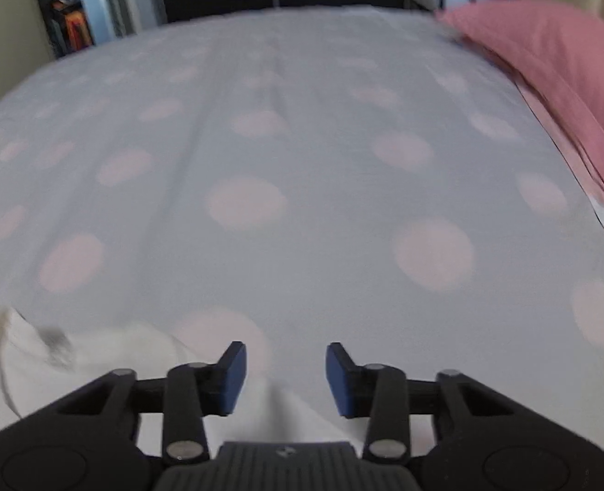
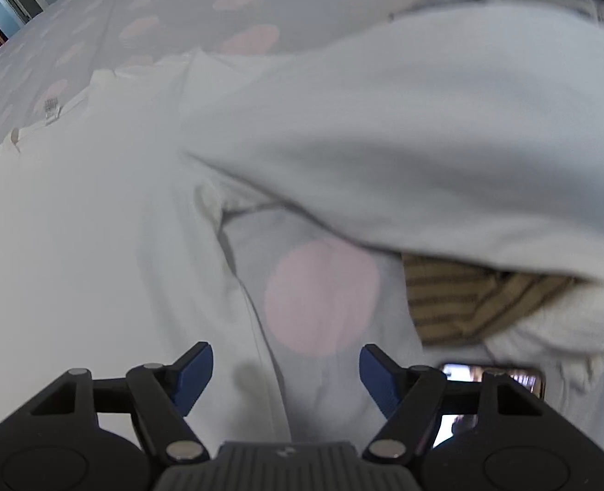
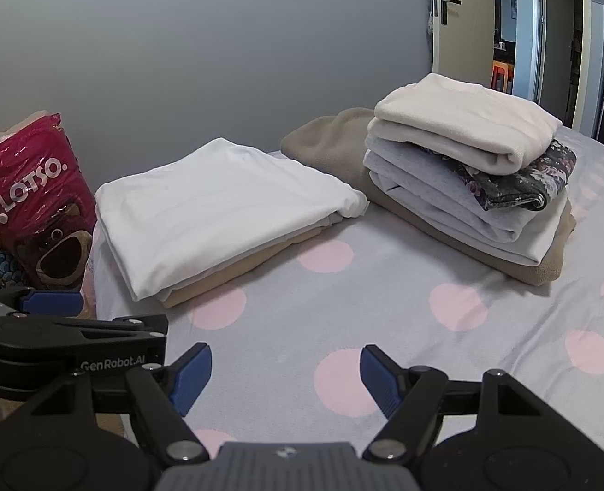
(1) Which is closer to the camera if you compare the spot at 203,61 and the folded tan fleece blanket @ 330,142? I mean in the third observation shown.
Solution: The folded tan fleece blanket @ 330,142.
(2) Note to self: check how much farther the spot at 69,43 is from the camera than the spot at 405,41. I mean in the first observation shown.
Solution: 71.2 inches.
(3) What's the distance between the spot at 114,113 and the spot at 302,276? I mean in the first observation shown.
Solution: 17.7 inches.
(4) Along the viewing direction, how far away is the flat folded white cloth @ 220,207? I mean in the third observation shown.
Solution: 15.9 inches.
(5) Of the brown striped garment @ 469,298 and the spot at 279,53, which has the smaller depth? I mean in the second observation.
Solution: The brown striped garment @ 469,298.
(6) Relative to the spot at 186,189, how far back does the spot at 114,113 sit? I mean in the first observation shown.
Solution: 5.9 inches.
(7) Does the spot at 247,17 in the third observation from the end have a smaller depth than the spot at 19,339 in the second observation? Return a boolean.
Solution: False
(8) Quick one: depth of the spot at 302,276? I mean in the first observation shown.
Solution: 10.1 inches.
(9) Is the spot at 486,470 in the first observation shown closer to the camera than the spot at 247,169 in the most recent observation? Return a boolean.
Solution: True
